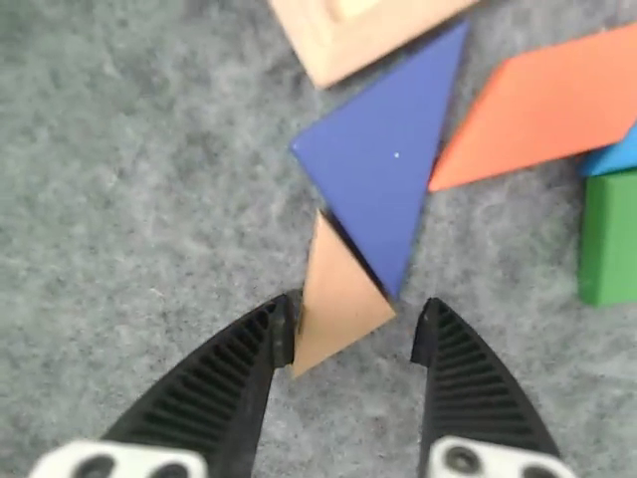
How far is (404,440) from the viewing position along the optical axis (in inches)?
5.57

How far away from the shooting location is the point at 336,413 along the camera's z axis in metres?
0.136

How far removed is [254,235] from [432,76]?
0.190ft

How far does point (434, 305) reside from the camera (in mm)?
117

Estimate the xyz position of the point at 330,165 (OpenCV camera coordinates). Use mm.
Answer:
(1, -17, 105)

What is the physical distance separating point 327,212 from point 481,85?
1.94 inches

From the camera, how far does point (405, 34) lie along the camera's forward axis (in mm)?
96

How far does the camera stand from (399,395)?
0.136 meters

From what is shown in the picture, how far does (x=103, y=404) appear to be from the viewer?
0.422ft

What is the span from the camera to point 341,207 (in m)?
0.108

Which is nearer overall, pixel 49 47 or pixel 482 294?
pixel 49 47

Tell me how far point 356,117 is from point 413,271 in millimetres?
46

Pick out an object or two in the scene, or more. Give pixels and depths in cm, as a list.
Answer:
- orange parallelogram [542, 104]: 10.5 cm
- small tan triangle [333, 305]: 11.5 cm
- dark blue triangle [393, 178]: 10.7 cm
- green square [608, 239]: 11.5 cm

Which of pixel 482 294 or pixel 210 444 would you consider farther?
pixel 482 294

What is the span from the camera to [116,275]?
4.63 inches

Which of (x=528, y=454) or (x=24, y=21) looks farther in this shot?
(x=24, y=21)

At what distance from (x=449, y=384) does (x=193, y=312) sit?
0.069 meters

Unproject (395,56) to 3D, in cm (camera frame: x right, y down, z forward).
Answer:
(1.6, -4.3, 10.7)
